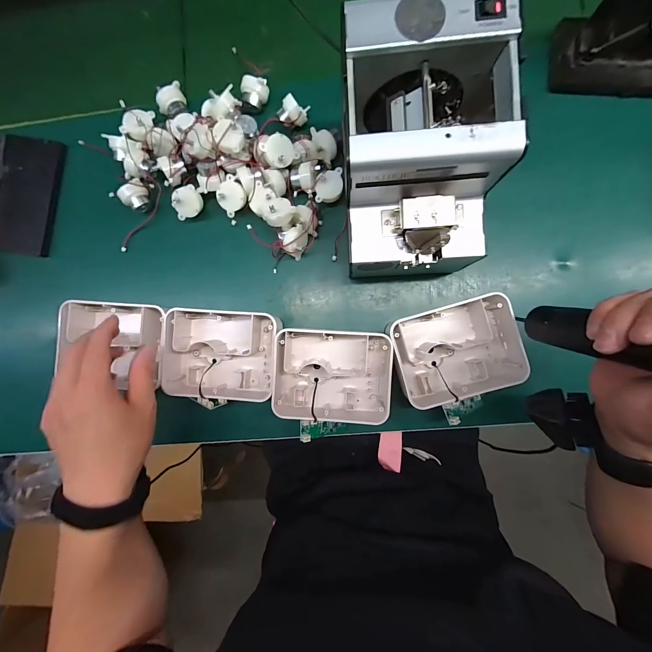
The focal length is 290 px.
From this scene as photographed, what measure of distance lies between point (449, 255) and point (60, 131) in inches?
19.59

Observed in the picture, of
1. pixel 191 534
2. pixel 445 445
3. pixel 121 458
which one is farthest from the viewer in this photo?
pixel 191 534

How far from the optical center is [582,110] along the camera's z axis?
1.229 feet

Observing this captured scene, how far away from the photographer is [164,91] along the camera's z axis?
34.0 centimetres

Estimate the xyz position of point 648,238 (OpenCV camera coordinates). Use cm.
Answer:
(37.4, -10.2, 33.8)

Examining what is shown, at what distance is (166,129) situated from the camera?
1.134 ft

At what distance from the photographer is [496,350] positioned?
0.337 metres

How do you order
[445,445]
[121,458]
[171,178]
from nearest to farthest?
[121,458], [171,178], [445,445]

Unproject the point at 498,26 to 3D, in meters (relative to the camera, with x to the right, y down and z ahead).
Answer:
(0.120, -0.209, 0.203)

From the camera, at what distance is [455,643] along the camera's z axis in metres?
0.237

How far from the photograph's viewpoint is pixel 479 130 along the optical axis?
0.203 m

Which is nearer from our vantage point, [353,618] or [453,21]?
[453,21]

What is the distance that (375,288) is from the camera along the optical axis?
0.354 meters

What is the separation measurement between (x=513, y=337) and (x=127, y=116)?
0.503m

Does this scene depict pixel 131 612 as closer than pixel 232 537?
Yes

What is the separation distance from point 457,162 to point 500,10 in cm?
10.3

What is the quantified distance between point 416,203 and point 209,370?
293mm

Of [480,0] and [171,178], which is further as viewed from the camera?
[171,178]

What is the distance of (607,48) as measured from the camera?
0.304 m

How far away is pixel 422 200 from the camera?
0.809 ft

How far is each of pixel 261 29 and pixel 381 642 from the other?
0.720 meters

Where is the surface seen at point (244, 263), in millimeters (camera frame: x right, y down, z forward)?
(-102, -78, 363)

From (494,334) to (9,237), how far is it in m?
0.620
